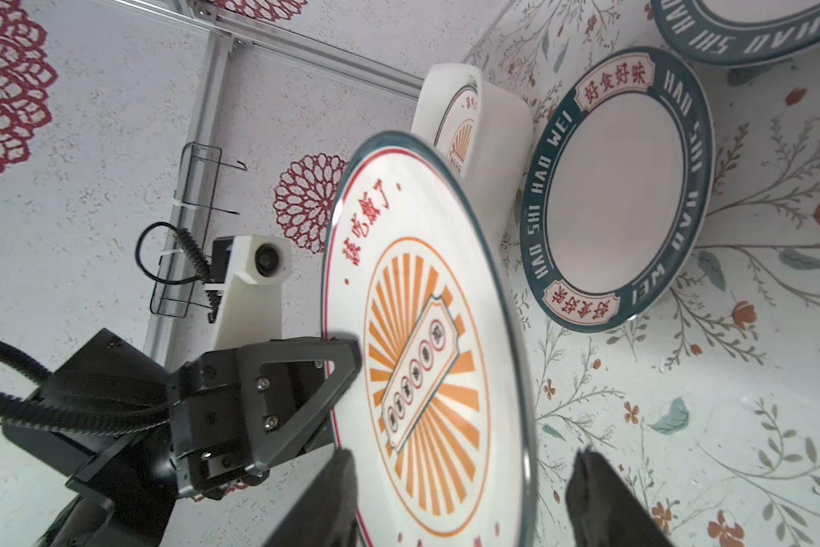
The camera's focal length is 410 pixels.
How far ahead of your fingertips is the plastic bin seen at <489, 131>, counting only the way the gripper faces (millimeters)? 302
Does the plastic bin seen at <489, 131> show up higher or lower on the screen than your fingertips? higher
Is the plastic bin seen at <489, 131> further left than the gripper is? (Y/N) N
